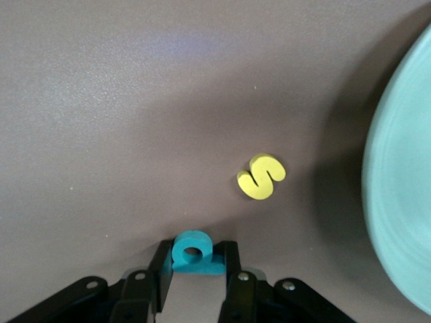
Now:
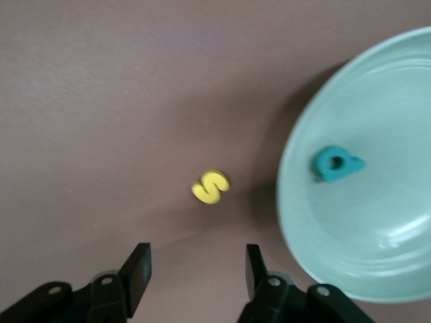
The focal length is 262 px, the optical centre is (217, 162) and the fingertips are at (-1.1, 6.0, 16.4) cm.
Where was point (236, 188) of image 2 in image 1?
[295, 175]
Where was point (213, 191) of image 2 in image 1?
[264, 182]
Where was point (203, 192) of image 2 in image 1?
[253, 185]
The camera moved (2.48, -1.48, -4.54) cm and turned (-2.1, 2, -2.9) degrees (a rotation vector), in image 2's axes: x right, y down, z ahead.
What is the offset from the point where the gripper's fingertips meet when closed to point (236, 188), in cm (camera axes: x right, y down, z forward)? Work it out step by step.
Match in image 1: (295, 175)
Lens distortion: small
With the camera's turn undone = (295, 175) rotated by (2.1, -2, 2.9) degrees = (285, 169)
Disparity in x = 285 - 236 = 49 px
Pixels from centre = 285 - 217 = 68 px
Depth = (focal length * move right - pixels from centre * move ahead) / disparity = (262 * 2.48 - 68 * (-4.54)) / 49 = (649.76 - (-308.72)) / 49 = 958.48 / 49 = 19.6 cm
Right of the camera = (x - centre x) * depth / focal length = (236 - 217) * 19.6 / 262 = 1.4 cm
Down from the camera = (y - centre y) * depth / focal length = (188 - 162) * 19.6 / 262 = 1.9 cm
From the fingertips = (right, down, depth) - fingertips = (1.4, 1.9, 19.6) - (-1.1, 6.0, 16.4) = (2.5, -4.1, 3.2) cm
Would closing now pinch that exact spot? no
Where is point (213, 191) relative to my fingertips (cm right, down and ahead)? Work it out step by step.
Match in image 1: (264, 182)
Lens distortion: small
With the camera's turn undone = (264, 182) rotated by (2.1, -2, 2.9) degrees = (254, 174)
Disparity in x = 254 - 213 = 41 px
Pixels from centre = 254 - 217 = 37 px
Depth = (focal length * move right - pixels from centre * move ahead) / disparity = (262 * 2.48 - 37 * (-4.54)) / 41 = (649.76 - (-167.98)) / 41 = 817.74 / 41 = 19.9 cm
Right of the camera = (x - centre x) * depth / focal length = (213 - 217) * 19.9 / 262 = -0.3 cm
Down from the camera = (y - centre y) * depth / focal length = (191 - 162) * 19.9 / 262 = 2.2 cm
From the fingertips = (right, down, depth) - fingertips = (-0.3, 2.2, 19.9) - (-1.1, 6.0, 16.4) = (0.8, -3.8, 3.5) cm
Would closing now pinch that exact spot? no
